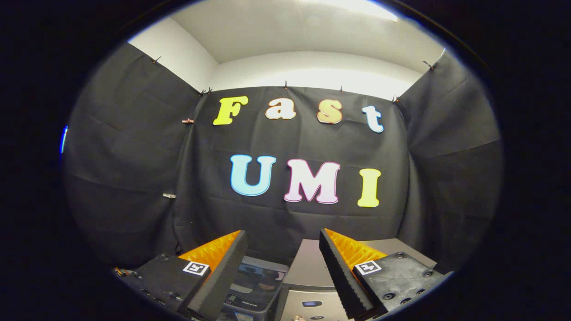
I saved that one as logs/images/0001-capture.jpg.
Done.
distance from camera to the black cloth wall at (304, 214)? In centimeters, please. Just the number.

88.2

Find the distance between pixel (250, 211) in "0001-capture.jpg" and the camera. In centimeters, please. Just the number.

90.6

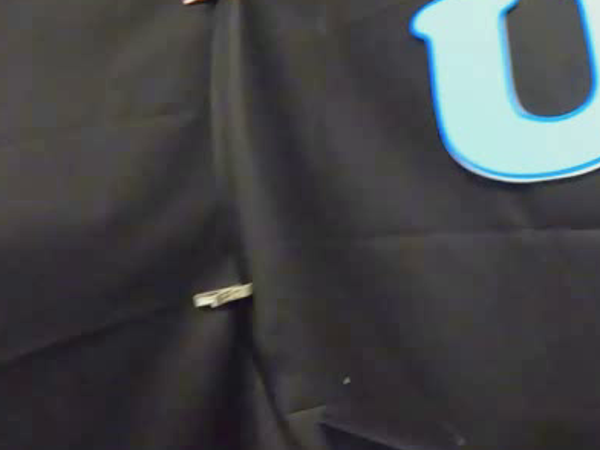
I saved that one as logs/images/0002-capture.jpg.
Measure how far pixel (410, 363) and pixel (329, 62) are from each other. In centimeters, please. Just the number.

54.4

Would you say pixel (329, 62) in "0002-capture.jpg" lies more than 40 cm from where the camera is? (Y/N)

Y

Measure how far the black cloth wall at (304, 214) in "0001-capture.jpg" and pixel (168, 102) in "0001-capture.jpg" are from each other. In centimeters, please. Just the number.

143.6

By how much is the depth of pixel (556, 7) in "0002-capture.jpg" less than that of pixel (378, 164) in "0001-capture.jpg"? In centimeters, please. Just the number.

46.5

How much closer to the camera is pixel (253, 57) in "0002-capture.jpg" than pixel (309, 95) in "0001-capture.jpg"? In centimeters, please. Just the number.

23.0

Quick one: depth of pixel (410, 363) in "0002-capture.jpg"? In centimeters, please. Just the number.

68.4

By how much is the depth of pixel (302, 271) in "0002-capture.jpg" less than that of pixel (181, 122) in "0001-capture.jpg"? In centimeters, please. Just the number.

20.2

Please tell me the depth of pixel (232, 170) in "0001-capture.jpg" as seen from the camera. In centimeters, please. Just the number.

100.7

